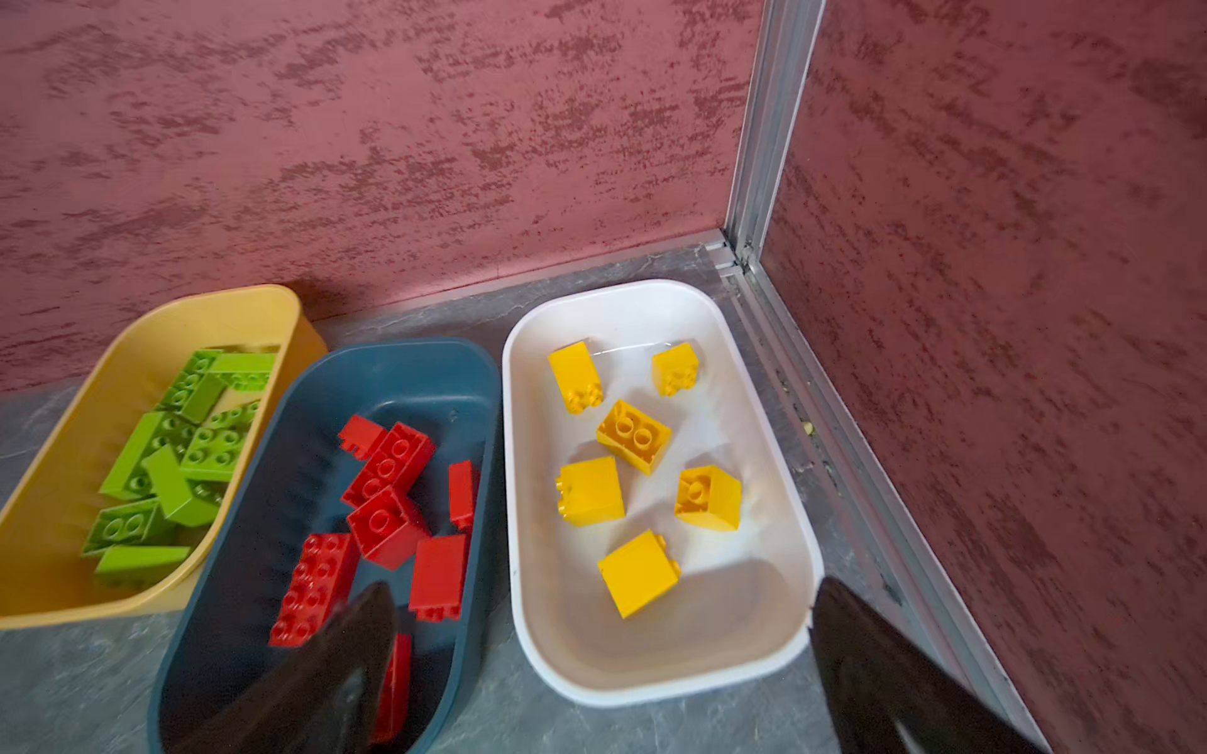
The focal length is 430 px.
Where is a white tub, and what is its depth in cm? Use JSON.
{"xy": [627, 291], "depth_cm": 33.5}
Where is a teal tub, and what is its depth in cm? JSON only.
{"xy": [391, 349], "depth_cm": 32.9}
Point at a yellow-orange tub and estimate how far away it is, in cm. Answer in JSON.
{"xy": [215, 306], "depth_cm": 38.5}
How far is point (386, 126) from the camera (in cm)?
33.3
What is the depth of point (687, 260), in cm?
43.3
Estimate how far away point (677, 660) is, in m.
0.251
